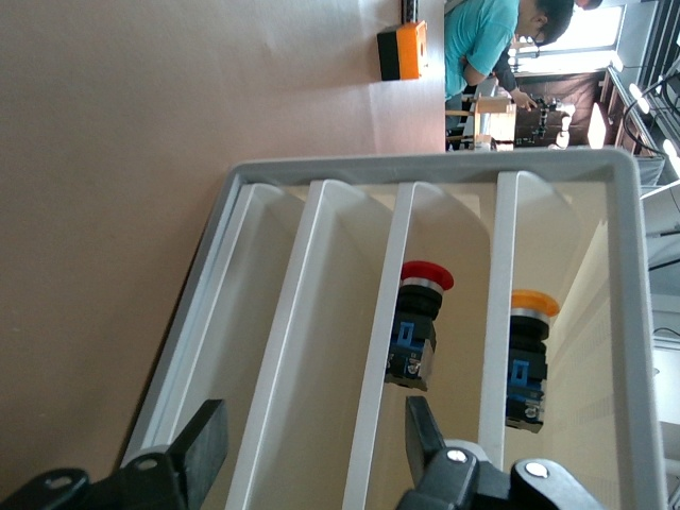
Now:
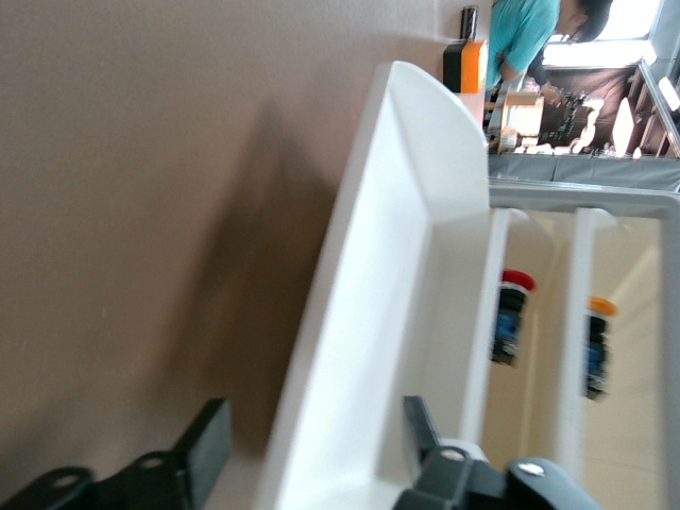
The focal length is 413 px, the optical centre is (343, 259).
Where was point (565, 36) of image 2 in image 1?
[528, 39]
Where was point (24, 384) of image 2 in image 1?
out of view
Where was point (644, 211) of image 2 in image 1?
[585, 173]
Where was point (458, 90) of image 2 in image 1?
[397, 77]
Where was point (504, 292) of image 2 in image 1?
[408, 291]
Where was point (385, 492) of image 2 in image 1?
out of view
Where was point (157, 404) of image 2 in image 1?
out of view
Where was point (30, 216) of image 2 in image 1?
out of view
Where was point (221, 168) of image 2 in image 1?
out of view
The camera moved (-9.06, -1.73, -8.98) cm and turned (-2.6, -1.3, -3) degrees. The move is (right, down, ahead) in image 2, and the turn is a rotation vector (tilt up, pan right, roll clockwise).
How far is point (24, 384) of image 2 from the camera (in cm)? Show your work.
Same point in image 1: out of view, so can't triangulate
Depth by eye: about 16.0 cm
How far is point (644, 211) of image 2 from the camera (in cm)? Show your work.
Same point in image 1: (585, 173)
Lens distortion: small
Without the rotation = (585, 173) rotated by (2.6, 1.3, 3) degrees = (605, 165)
Disparity in y = 165 - 211 = -46 px
Pixels from centre = 165 - 259 = -94 px
Depth = (focal length * move down - pixels from centre * move ahead) / disparity = (413 * (-1.73) - (-94) * (-8.98)) / (-46) = (-714.49 - 844.12) / (-46) = -1558.61 / (-46) = 33.9 cm
